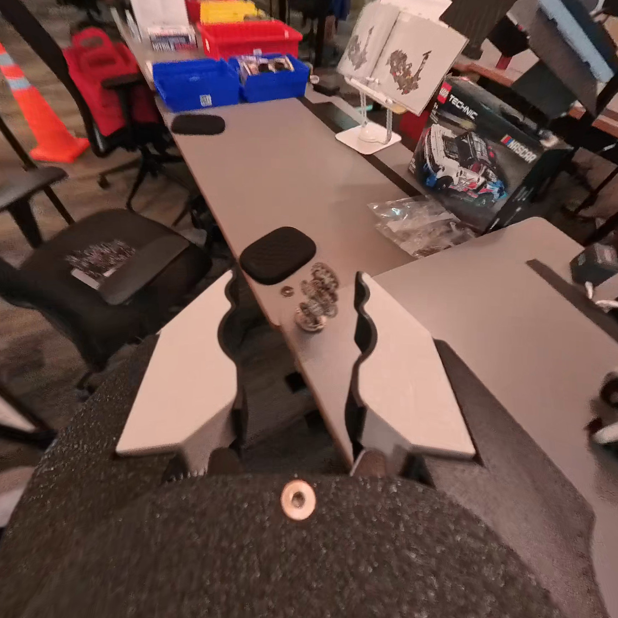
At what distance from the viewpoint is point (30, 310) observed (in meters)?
1.331

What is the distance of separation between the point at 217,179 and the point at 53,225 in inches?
59.41

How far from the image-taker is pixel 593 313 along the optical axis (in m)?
0.602

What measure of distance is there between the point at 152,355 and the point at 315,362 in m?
0.409

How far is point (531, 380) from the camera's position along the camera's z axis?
50.4 cm

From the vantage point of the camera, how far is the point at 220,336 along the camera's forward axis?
0.298ft

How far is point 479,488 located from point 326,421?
40.3 centimetres

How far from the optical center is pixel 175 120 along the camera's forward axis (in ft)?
3.219

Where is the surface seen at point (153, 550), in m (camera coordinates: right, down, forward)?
(-0.024, 0.037, 0.044)

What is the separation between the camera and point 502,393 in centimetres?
48.5

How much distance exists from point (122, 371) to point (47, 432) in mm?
346

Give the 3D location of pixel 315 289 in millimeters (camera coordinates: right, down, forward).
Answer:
(8, -31, 423)

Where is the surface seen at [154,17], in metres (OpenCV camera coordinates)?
(-0.765, -1.438, 1.333)

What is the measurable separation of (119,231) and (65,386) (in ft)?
2.301

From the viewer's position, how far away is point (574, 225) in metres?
2.089

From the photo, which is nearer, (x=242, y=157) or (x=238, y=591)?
(x=238, y=591)

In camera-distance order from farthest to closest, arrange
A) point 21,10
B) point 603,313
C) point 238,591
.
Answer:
point 21,10, point 603,313, point 238,591

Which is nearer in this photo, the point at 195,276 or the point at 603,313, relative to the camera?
the point at 603,313

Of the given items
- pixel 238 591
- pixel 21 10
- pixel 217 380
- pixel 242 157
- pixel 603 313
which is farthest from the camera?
pixel 21 10

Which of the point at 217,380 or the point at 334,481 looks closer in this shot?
the point at 334,481

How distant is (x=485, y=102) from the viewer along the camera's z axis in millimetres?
672

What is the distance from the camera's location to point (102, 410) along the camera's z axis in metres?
0.068

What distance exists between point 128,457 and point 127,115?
183.0 centimetres
